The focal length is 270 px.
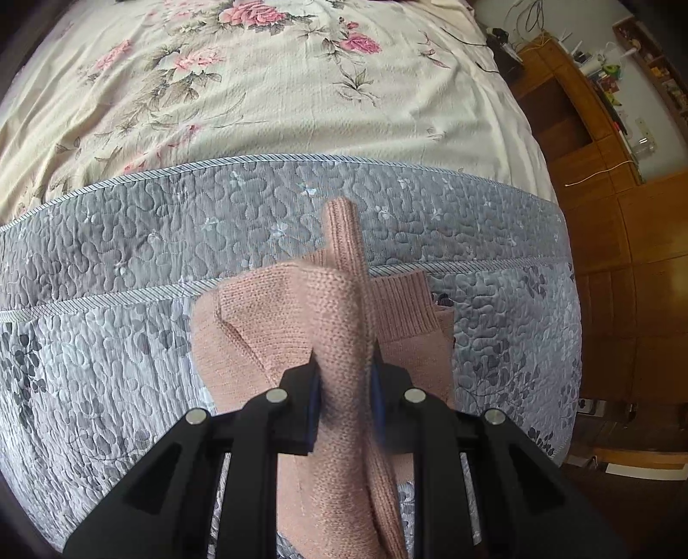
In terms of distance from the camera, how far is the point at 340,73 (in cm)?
35.6

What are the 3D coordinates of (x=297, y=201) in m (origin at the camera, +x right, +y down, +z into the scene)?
(-0.060, -0.103, 0.319)

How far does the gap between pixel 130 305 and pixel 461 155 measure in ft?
1.808

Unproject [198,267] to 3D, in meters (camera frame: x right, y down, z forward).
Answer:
(-0.173, -0.018, 0.278)

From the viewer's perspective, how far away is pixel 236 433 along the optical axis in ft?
0.200

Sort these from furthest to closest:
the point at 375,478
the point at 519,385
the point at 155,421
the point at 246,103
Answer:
the point at 519,385 > the point at 246,103 > the point at 155,421 > the point at 375,478

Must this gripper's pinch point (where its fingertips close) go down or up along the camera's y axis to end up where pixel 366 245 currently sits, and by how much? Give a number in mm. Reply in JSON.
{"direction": "up", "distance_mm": 81}

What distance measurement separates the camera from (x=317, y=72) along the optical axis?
341 millimetres

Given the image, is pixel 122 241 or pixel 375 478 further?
pixel 122 241

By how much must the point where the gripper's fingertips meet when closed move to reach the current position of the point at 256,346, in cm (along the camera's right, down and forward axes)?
(-4.9, 0.1, 0.7)

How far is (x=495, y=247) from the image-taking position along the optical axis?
1.267ft

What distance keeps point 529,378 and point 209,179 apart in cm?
61.0

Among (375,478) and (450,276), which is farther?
(450,276)

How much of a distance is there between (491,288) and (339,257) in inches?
12.89

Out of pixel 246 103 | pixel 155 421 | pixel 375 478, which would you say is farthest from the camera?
pixel 246 103

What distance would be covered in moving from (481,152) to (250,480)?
55.9 centimetres

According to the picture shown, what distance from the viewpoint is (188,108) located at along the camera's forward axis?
0.888 feet

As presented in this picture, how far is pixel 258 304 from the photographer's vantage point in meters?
0.139

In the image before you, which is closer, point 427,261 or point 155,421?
point 155,421

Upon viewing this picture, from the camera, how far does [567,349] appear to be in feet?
1.449

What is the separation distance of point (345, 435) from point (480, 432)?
2.19 inches

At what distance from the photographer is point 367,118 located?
34.3 cm

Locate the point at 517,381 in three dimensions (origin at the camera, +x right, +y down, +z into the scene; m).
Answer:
(0.304, 0.174, 0.370)

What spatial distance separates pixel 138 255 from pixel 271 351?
0.262 meters

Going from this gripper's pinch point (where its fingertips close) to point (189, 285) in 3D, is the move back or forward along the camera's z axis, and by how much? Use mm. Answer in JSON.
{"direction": "forward", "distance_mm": 142}

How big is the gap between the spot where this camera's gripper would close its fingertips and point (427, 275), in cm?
24.4

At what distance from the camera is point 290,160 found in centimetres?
31.1
